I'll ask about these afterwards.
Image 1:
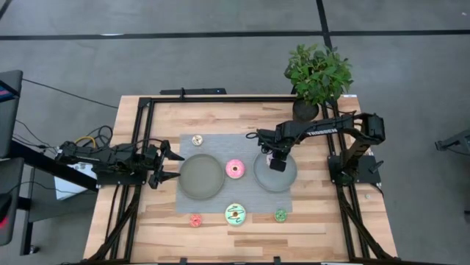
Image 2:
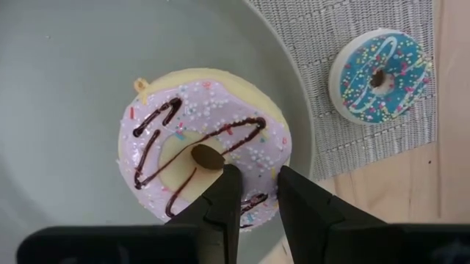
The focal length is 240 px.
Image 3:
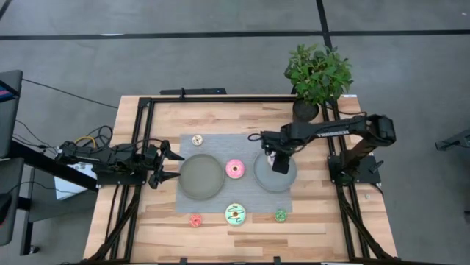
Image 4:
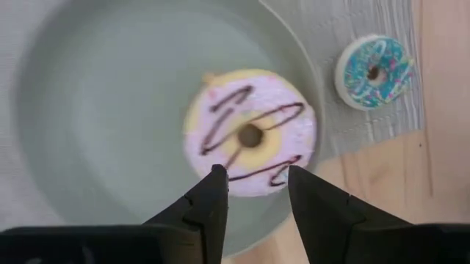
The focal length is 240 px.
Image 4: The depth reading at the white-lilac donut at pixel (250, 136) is 144 mm.
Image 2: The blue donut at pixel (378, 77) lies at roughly 119 mm from the camera.
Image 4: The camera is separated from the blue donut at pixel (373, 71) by 156 mm.
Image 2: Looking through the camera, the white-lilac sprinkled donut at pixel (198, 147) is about 107 mm away.
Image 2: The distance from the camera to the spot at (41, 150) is 130 mm.
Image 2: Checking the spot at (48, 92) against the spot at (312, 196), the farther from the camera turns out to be the spot at (48, 92).
